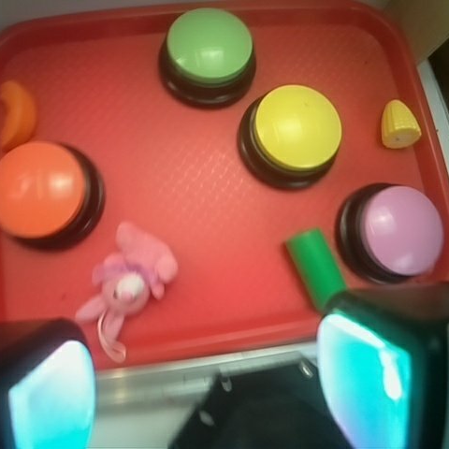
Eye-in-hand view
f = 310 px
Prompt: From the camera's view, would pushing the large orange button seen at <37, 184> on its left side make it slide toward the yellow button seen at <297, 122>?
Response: Yes.

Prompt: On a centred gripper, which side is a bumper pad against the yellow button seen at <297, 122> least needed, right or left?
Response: Left.

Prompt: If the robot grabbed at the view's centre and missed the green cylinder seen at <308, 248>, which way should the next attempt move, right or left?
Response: Right.

